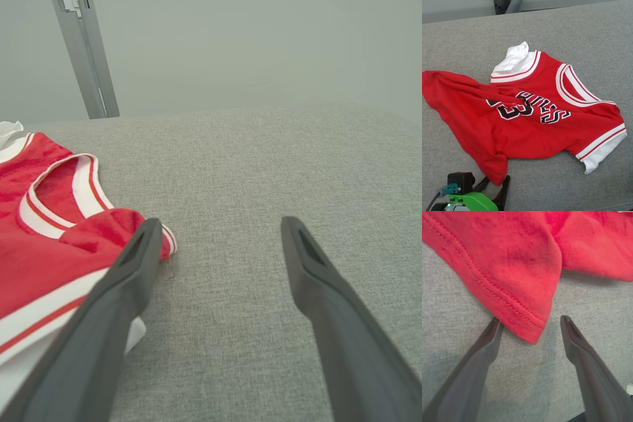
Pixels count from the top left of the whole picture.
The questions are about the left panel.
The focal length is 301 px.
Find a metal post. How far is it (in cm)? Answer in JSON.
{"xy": [82, 51], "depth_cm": 62.6}
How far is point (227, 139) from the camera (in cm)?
33.5
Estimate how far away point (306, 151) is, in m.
0.309
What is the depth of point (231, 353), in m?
0.158
